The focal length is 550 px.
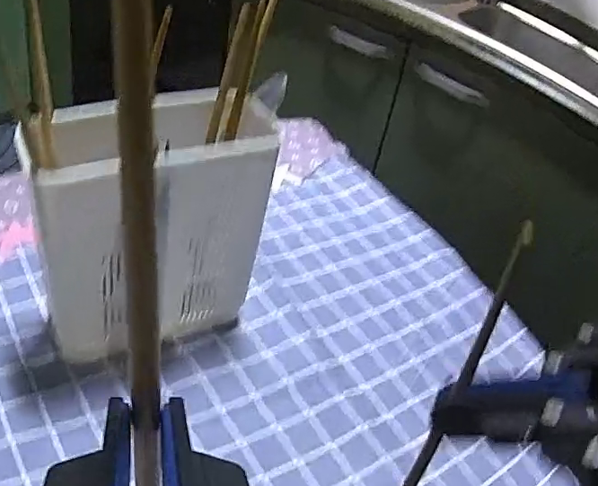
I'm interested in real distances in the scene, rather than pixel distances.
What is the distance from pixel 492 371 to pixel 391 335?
0.307 feet

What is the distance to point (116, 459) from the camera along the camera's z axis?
92mm

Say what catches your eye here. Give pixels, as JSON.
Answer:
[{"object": "light wooden chopstick", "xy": [136, 196]}]

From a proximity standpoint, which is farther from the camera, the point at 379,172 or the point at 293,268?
the point at 379,172

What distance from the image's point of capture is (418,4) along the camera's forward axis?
941 mm

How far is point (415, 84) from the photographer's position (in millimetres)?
913

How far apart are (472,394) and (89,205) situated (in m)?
0.201

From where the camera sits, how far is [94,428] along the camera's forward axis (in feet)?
1.029

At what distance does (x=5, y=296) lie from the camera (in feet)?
1.227

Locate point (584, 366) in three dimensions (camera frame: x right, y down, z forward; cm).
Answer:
(11.8, 4.5, 19.8)

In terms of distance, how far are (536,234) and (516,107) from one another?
0.207 metres

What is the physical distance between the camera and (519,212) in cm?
88.5

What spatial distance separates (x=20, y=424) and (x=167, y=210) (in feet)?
0.545

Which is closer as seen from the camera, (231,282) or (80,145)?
(80,145)

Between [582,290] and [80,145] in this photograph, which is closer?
[80,145]

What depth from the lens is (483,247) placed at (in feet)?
3.139

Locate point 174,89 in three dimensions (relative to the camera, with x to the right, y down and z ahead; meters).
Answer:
(-0.292, -0.382, 1.306)

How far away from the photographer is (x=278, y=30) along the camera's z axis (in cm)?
103.9
